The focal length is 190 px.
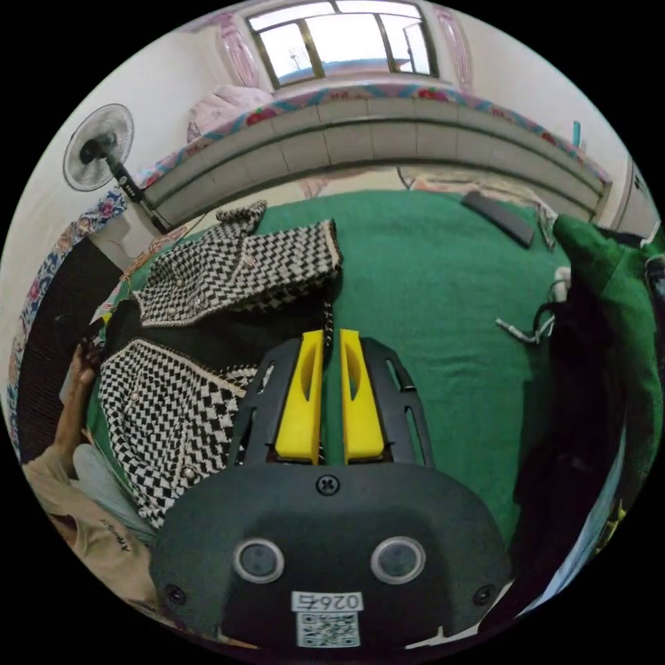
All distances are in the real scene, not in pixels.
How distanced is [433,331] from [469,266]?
0.463 ft

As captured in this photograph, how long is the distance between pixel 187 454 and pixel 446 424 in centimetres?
32.7

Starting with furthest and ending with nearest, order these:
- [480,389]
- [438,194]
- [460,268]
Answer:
[438,194]
[460,268]
[480,389]

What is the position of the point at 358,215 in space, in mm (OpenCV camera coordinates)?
(51, -248, 350)

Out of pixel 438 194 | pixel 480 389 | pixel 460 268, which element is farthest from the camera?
pixel 438 194

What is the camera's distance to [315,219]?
1.218ft

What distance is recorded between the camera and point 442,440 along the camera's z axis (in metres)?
0.169

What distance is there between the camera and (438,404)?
0.610ft

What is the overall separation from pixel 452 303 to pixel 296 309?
216mm

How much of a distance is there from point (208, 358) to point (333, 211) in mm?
378

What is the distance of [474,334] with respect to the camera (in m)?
0.208

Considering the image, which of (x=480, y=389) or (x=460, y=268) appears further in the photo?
(x=460, y=268)

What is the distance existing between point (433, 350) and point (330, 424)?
14.5cm

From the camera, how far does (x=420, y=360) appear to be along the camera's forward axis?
210 millimetres

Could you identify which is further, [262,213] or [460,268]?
[262,213]

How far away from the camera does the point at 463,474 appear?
0.148m

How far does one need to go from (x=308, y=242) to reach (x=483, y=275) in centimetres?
29.6

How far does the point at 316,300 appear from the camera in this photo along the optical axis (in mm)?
264

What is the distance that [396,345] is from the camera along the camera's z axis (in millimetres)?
223

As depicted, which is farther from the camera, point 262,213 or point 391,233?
point 262,213

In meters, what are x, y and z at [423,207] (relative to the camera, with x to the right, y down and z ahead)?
(0.189, -0.271, 0.329)

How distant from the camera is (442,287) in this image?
0.244 m

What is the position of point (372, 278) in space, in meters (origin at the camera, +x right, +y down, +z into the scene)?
(0.056, -0.084, 0.272)
